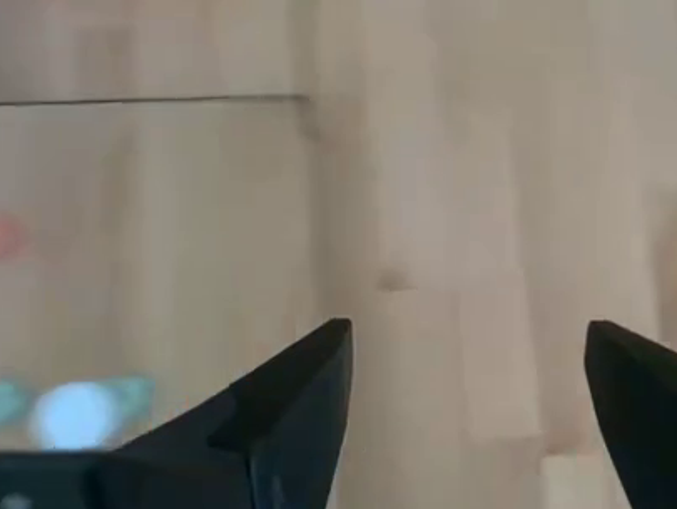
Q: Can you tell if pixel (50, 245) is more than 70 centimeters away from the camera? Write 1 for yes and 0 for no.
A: 0
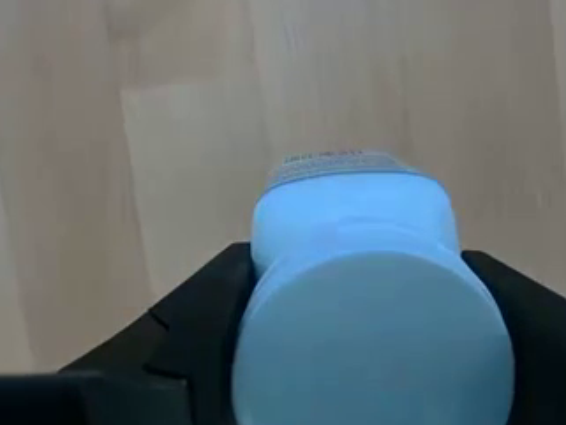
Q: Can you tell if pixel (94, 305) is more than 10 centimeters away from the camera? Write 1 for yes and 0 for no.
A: 1
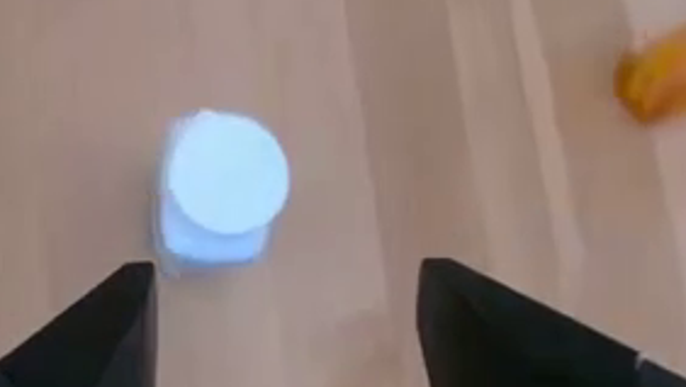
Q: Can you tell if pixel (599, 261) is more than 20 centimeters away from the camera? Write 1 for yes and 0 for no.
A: 1
